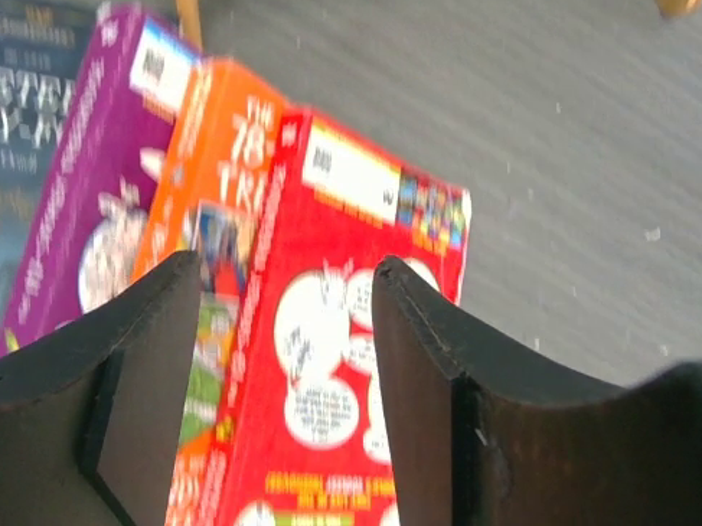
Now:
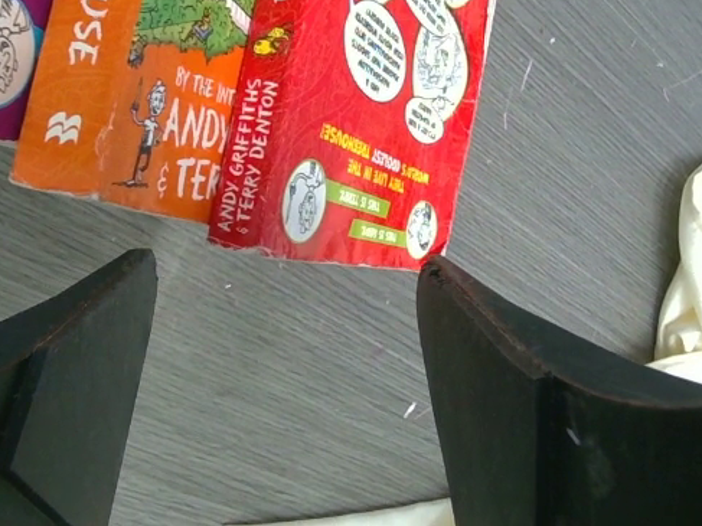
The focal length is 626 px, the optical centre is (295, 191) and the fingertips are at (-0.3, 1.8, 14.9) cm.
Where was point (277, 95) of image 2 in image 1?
[226, 466]
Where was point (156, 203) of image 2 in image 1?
out of view
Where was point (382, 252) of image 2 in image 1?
out of view
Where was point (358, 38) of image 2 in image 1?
[299, 412]
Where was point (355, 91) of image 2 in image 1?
[300, 445]
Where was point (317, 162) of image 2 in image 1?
[263, 502]
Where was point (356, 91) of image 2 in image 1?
[302, 444]
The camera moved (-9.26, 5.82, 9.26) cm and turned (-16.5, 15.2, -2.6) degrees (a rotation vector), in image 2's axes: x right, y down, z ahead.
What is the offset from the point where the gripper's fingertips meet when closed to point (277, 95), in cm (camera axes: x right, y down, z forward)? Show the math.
In image 1: (226, 466)
Lens distortion: small
Without the rotation = (226, 466) rotated by (16.5, -15.2, 2.6) degrees = (52, 273)
Shift in x = 52 − 277 = -225 px
Pixels from centre = 52 − 295 = -243 px
Depth = (focal length × move right − pixels from centre × move ahead) / shift = (626 × (-9.26) − (-243) × 9.26) / (-225) = (-5796.76 − (-2250.18)) / (-225) = -3546.58 / (-225) = 15.8 cm
Right of the camera = (x − centre x) × depth / focal length = (277 − 295) × 15.8 / 626 = -0.5 cm
Down from the camera = (y − centre y) × depth / focal length = (95 − 191) × 15.8 / 626 = -2.4 cm
From the fingertips = (right, down, depth) − fingertips = (-0.5, -2.4, 15.8) − (-0.3, 1.8, 14.9) = (-0.2, -4.2, 0.9) cm
Would closing now pinch that exact spot? no
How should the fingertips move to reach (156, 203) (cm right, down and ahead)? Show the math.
In image 1: out of view, so can't triangulate
Depth ≈ 13.9 cm
Right of the camera = (x − centre x) × depth / focal length = (156 − 295) × 13.9 / 626 = -3.1 cm
Down from the camera = (y − centre y) × depth / focal length = (203 − 191) × 13.9 / 626 = 0.3 cm
From the fingertips = (right, down, depth) − fingertips = (-3.1, 0.3, 13.9) − (-0.3, 1.8, 14.9) = (-2.8, -1.5, -1.0) cm
Would closing now pinch that exact spot? maybe
